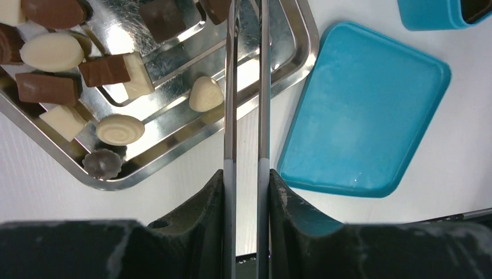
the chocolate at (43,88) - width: 2.1 cm
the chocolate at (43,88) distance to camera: 18.4 cm
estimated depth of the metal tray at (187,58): 22.1 cm
